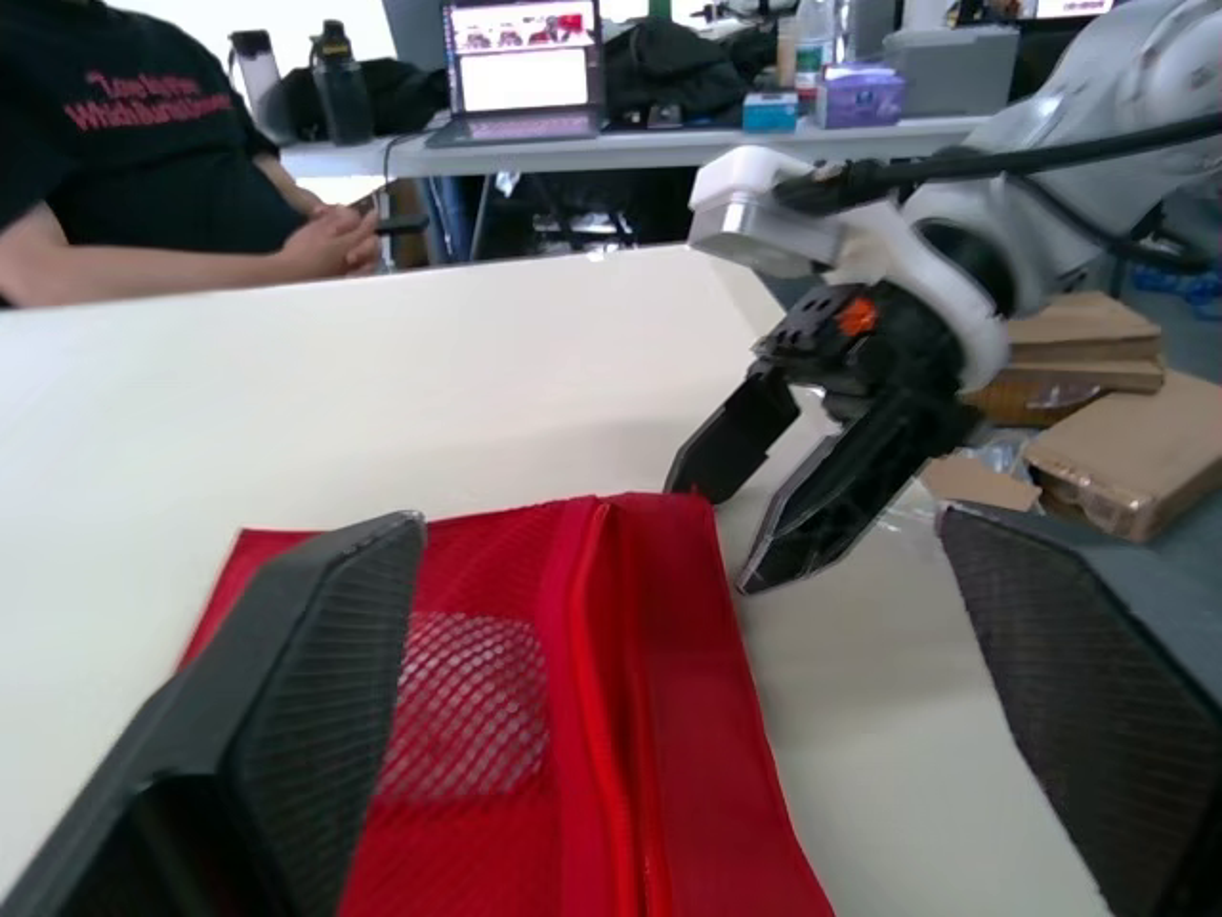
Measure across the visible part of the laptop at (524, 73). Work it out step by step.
Real size ≈ 27.7 cm
Endpoints: (447, 73), (602, 73)
Size in pixels = 602 − 447 = 155 px
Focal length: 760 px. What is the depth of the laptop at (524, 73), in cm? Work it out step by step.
Depth = focal length × real size / size in pixels = 760 × 27.7 / 155 = 135.8 cm
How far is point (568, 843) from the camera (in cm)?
17.1
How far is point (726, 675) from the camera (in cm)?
21.5
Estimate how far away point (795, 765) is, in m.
0.195
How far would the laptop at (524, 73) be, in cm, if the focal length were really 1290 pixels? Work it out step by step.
Depth = focal length × real size / size in pixels = 1290 × 27.7 / 155 = 230.5 cm
